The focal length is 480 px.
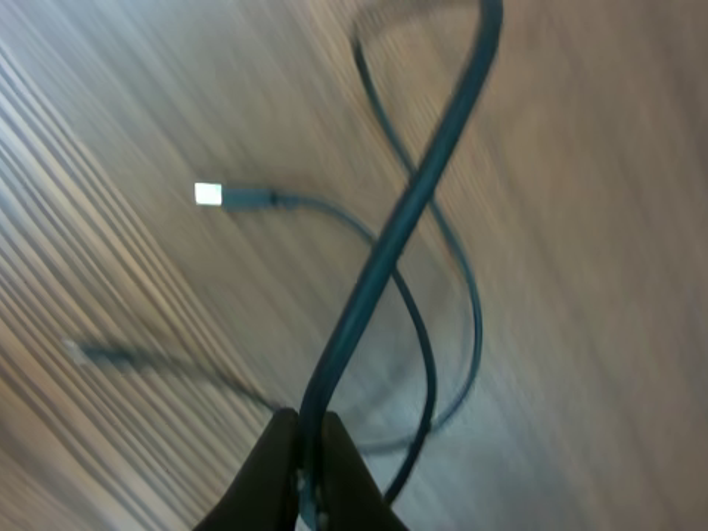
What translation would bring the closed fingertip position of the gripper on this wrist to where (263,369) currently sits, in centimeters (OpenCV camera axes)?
(-4.3, 2.6, 17.8)

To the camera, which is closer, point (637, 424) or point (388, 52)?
point (388, 52)

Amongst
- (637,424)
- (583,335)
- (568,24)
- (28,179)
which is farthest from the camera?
(637,424)

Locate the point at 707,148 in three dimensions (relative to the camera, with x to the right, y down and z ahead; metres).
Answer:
(0.201, -0.067, 0.291)

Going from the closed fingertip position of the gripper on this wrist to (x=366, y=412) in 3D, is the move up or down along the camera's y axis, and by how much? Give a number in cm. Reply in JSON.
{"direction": "down", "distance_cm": 5.6}

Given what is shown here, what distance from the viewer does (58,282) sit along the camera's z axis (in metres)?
0.23

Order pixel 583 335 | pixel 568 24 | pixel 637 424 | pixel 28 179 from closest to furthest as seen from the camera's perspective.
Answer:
pixel 28 179 < pixel 568 24 < pixel 583 335 < pixel 637 424

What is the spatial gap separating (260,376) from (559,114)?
220mm

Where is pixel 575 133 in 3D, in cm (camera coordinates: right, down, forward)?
(12.0, -7.2, 27.2)

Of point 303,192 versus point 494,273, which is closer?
point 303,192

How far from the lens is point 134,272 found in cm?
24.2

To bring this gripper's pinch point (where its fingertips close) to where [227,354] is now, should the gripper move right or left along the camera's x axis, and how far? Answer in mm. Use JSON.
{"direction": "left", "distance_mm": 62}

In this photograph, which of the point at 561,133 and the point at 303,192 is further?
the point at 561,133

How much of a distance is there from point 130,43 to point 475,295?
225mm

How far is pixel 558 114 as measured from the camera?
10.51 inches

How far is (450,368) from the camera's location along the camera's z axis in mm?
298

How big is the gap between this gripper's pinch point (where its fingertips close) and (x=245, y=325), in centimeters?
17.6

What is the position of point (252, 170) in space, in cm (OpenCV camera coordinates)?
(-5.2, -4.9, 24.1)

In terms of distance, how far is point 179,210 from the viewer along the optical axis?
238 mm

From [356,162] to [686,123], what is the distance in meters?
0.19

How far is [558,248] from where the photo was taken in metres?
0.29

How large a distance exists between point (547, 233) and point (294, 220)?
0.481ft

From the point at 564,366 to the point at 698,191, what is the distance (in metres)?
0.13

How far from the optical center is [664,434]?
0.35m

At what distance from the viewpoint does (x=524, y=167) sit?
0.890 feet

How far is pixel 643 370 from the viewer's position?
32.8cm

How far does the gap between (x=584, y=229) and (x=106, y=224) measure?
0.27m
